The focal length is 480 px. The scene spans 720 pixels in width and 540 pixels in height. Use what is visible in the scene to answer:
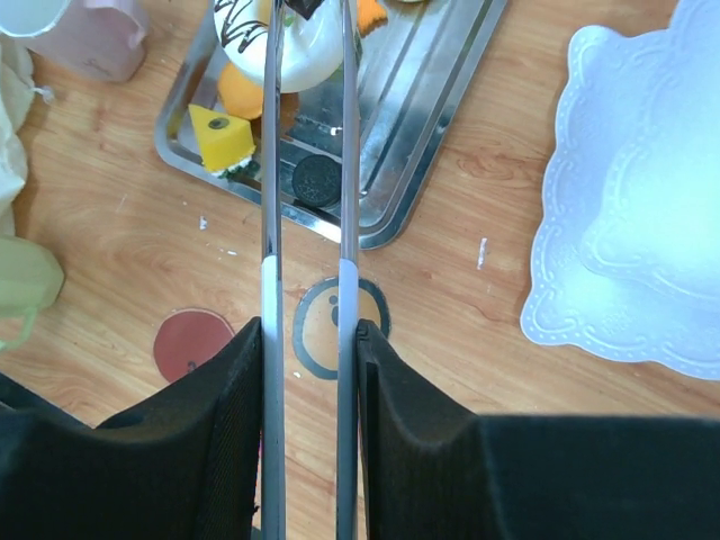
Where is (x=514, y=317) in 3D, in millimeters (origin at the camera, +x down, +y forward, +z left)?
(38, 392, -123)

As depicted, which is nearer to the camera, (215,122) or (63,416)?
(215,122)

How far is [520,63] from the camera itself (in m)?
0.406

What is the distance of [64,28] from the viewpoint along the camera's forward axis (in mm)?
372

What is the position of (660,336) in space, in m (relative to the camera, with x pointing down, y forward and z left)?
(0.049, 0.362, -0.219)

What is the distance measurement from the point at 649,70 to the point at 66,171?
53.8 centimetres

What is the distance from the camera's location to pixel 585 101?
1.250 feet

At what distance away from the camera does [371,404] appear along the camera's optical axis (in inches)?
3.25

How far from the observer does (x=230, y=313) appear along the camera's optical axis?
437 millimetres

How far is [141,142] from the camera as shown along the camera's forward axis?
1.539 ft

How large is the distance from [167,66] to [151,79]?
0.067 ft

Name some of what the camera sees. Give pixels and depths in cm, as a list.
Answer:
- white tiered stand [694, 203]: 25.0 cm
- white iced donut [295, 45]: 21.5 cm

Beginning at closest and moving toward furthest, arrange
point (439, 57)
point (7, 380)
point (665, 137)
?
1. point (665, 137)
2. point (439, 57)
3. point (7, 380)

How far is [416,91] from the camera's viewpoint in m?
0.420

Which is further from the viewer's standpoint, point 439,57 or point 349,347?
point 439,57

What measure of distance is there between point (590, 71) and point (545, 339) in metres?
0.209

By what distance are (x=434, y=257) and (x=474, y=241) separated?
3.4 cm

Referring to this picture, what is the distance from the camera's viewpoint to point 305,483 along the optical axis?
0.413 m
